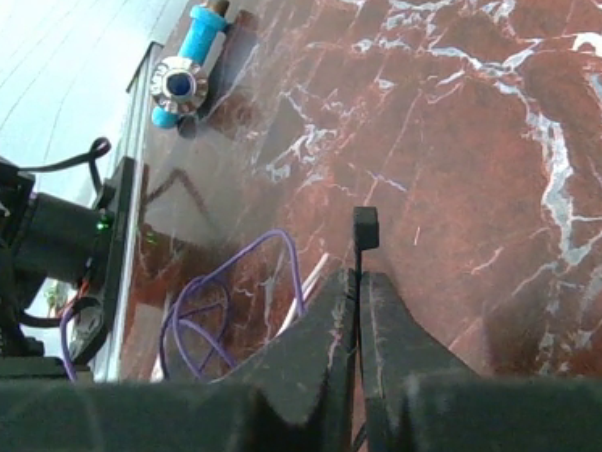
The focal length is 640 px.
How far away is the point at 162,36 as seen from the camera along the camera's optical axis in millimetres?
751

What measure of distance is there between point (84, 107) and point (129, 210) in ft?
1.090

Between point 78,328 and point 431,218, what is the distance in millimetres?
389

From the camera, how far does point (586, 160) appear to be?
137mm

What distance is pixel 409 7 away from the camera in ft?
0.777

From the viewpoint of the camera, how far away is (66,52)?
75.6cm

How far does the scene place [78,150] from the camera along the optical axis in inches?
33.70

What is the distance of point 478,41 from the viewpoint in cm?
19.0

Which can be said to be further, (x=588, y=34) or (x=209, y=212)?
(x=209, y=212)

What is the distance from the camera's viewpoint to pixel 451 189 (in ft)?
0.581

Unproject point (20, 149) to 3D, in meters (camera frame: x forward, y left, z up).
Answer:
(0.843, 0.357, 0.099)

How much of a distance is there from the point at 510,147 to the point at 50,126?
2.514ft

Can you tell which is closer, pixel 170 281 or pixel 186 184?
pixel 170 281

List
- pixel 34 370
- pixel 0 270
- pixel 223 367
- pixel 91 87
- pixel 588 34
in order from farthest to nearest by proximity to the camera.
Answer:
pixel 91 87
pixel 0 270
pixel 223 367
pixel 34 370
pixel 588 34

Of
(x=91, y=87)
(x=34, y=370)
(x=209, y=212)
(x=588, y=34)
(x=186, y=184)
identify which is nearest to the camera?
(x=588, y=34)

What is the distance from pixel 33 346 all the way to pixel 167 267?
0.361ft

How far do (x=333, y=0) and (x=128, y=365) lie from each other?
0.245 metres

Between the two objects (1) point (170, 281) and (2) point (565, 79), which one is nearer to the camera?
(2) point (565, 79)

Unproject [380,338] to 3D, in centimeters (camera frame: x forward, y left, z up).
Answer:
(9.7, -1.2, -1.7)

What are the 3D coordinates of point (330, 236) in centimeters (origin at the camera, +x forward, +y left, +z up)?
(23.0, -1.1, -0.4)

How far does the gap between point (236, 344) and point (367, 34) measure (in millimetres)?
140

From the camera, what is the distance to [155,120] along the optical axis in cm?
49.5

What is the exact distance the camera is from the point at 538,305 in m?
0.137
